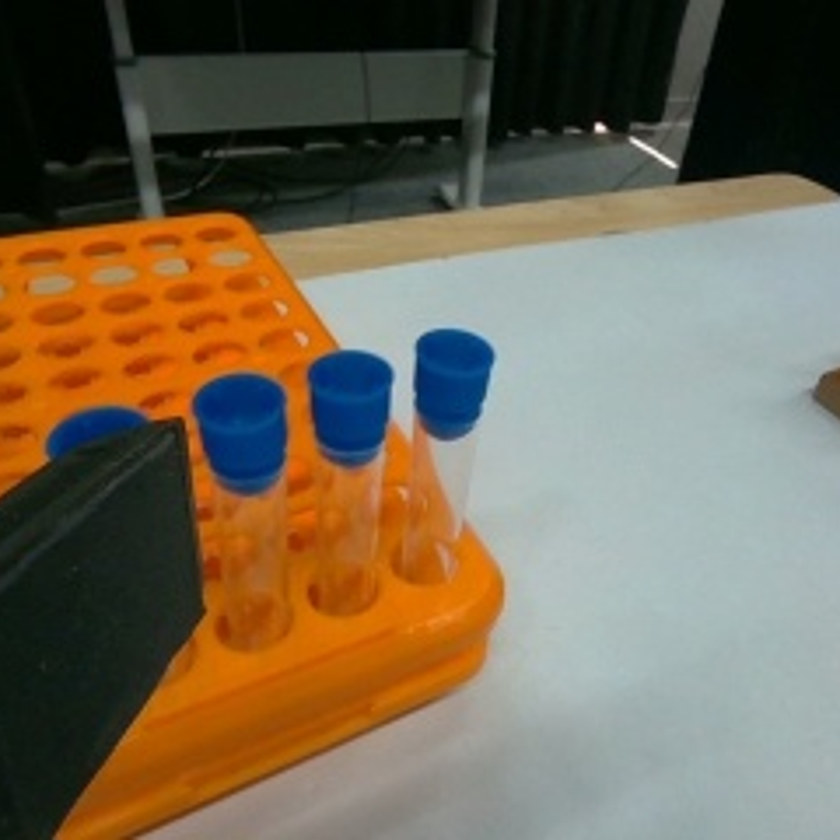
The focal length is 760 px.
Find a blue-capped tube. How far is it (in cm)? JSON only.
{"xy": [453, 351], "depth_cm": 15.6}
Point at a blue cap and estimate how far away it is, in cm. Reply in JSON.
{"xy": [243, 400], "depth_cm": 13.9}
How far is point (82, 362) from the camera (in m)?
0.249
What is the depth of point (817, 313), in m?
0.432
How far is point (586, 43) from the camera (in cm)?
229.9
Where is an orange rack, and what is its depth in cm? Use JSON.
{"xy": [85, 316], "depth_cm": 26.9}
